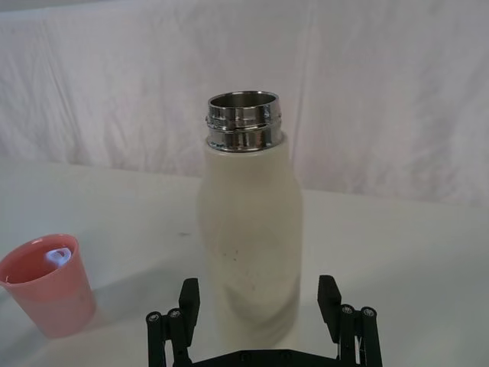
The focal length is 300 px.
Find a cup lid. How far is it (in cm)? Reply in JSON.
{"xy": [46, 282], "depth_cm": 25.3}
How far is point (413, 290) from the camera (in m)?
0.32
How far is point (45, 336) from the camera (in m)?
0.29
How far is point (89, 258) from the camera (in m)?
0.39
